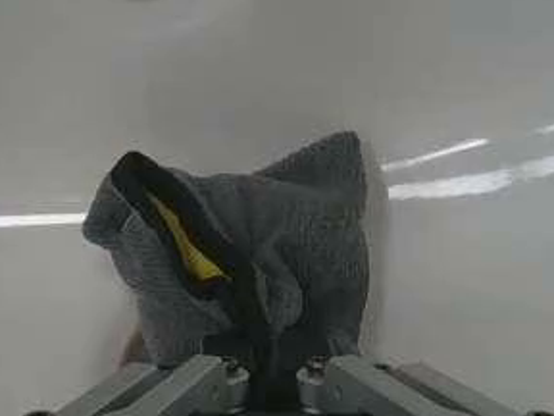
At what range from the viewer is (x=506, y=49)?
0.757 feet

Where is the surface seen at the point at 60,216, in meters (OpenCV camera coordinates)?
(-0.083, 0.003, 0.284)

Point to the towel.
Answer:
(245, 237)

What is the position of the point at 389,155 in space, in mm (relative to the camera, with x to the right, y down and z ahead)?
(37, -18, 253)

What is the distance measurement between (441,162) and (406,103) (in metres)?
0.023

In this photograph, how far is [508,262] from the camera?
237 mm

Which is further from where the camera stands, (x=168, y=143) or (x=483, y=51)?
(x=168, y=143)

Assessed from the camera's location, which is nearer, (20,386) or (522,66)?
(522,66)

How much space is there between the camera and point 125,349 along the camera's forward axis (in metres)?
0.259

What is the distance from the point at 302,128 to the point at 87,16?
8.1cm

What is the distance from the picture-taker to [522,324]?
0.753 feet

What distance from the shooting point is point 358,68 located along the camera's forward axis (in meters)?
0.242

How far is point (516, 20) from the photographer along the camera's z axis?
0.225 m

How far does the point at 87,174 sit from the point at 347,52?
0.109 meters

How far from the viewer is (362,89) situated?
24.6cm

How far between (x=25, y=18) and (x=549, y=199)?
179 millimetres

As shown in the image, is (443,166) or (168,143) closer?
(443,166)

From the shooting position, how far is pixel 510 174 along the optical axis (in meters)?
0.243
